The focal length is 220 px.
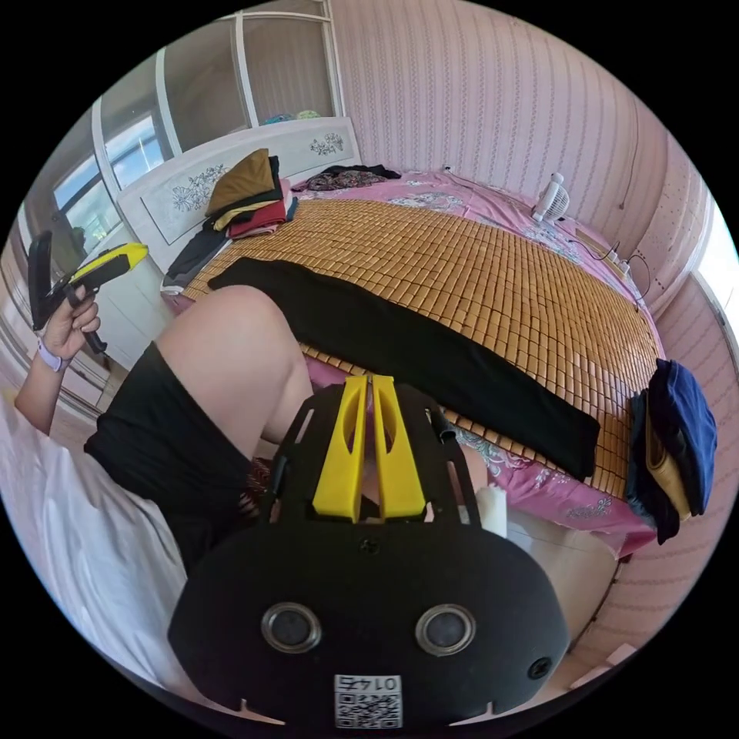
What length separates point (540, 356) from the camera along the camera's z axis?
0.389m

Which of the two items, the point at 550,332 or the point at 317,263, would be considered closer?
the point at 550,332

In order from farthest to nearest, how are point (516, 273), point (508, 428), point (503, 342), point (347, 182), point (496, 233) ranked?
1. point (347, 182)
2. point (496, 233)
3. point (516, 273)
4. point (503, 342)
5. point (508, 428)

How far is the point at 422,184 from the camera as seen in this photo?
1.118 meters

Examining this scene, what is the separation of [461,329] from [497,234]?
2.117 feet

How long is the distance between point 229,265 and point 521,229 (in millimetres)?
1321

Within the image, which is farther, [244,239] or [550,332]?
[244,239]

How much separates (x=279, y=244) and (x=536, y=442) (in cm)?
99.5

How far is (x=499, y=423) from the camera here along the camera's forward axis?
328mm

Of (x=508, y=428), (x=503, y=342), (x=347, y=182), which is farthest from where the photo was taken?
(x=347, y=182)

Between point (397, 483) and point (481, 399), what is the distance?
348 mm

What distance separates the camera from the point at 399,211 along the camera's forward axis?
0.816 m

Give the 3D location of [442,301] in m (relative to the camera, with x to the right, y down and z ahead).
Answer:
(0.181, -0.175, 0.485)

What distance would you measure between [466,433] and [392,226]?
2.565 feet

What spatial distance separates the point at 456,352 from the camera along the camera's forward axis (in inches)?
15.86

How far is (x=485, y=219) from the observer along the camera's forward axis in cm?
77.6

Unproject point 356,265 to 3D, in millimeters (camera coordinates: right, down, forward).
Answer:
(-29, -316, 585)

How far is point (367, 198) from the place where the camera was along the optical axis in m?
0.941

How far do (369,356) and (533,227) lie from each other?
46.77 inches

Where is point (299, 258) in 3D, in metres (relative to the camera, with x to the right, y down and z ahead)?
(-0.222, -0.384, 0.637)

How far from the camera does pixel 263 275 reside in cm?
59.2

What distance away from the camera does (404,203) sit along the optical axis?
0.885m
